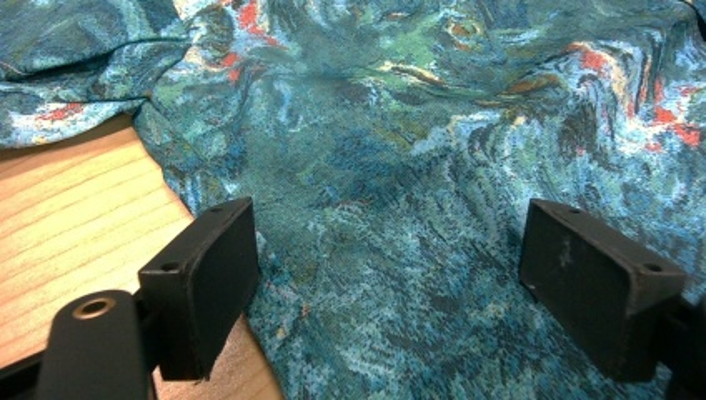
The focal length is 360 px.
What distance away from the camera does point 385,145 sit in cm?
11.5

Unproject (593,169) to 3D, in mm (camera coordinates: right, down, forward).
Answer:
(80, -11, 120)

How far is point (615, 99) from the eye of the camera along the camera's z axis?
5.10 inches

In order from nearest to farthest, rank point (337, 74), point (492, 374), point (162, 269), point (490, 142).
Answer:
point (162, 269), point (492, 374), point (490, 142), point (337, 74)

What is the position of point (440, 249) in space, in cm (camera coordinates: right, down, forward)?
(2.5, 1.4, 10.4)

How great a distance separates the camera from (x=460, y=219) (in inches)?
4.32

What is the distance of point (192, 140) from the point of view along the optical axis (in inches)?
4.93

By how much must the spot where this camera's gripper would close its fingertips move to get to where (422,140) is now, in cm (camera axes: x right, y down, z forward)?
(1.2, -2.6, 0.1)

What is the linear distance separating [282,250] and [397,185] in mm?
39

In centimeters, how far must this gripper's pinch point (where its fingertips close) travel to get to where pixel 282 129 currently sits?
4.7

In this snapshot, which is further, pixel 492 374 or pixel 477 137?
pixel 477 137

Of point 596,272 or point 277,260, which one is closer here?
point 596,272

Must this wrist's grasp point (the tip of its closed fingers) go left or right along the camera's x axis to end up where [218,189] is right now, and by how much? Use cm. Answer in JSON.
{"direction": "left", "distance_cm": 5.2}

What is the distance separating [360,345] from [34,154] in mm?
127

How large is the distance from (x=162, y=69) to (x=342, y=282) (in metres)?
0.112

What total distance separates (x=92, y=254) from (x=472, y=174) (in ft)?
0.380

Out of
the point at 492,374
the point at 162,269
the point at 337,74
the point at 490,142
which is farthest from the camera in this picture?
the point at 337,74

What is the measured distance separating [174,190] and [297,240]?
4.5 centimetres

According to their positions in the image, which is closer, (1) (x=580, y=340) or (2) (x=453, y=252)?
(1) (x=580, y=340)

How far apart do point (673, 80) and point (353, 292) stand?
0.492ft

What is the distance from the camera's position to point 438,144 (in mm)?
113

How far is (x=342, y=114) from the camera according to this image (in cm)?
12.3

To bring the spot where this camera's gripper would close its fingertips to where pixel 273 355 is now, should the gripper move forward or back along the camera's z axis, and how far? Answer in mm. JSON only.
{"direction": "back", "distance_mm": 22}

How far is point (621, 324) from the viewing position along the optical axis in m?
0.063

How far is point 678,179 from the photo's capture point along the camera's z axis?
11.8 centimetres

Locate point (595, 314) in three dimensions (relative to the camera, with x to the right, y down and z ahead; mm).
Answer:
(46, 22, 68)

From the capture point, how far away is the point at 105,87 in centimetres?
13.7
